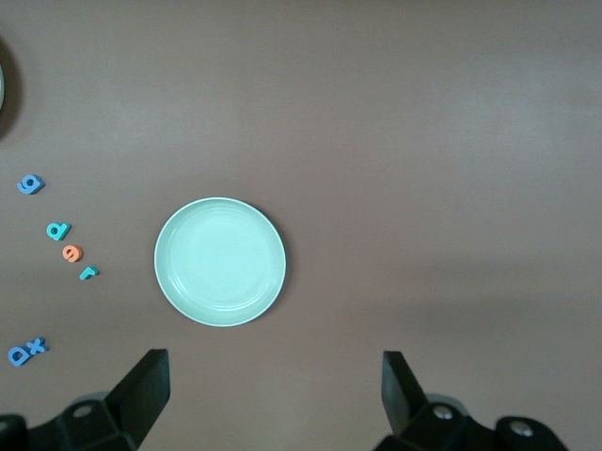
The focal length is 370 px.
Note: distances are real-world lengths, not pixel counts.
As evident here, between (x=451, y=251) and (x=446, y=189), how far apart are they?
0.10 m

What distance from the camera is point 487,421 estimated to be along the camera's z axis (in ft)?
1.96

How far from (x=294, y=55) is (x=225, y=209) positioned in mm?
247

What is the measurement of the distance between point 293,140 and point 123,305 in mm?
379

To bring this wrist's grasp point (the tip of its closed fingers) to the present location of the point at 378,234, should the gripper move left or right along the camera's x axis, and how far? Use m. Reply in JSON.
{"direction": "right", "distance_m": 0.126}

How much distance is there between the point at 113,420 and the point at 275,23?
0.54 metres

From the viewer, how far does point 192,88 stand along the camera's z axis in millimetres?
535

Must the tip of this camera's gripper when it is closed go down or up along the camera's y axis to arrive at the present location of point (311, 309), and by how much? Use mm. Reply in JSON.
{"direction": "down", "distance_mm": 72}

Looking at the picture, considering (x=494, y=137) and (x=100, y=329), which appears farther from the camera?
(x=100, y=329)

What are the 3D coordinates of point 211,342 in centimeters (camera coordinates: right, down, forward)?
(-15.0, 18.8, 58.9)

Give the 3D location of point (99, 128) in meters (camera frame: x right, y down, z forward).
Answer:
(-0.309, -0.149, 0.546)

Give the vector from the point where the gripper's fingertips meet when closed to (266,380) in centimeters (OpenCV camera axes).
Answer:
(-4.9, 19.2, 43.2)

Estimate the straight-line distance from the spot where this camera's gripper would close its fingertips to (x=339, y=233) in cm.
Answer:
40.5

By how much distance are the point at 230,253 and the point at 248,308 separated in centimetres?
9.1

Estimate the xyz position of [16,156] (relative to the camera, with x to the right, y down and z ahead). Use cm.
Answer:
(-44.1, -10.9, 55.4)

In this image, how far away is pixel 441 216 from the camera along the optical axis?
55.4 cm

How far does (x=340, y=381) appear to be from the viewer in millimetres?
593

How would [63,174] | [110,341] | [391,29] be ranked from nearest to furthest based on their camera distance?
[391,29] → [63,174] → [110,341]

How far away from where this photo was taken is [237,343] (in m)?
0.59

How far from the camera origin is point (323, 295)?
0.57 meters

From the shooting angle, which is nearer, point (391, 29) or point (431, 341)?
point (391, 29)

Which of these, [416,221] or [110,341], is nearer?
[416,221]

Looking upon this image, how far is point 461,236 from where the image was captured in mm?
557

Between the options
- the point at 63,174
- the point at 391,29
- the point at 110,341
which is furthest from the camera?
the point at 110,341

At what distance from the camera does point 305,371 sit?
1.944ft

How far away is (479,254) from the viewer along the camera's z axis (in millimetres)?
561

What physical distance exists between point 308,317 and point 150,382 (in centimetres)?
46.2
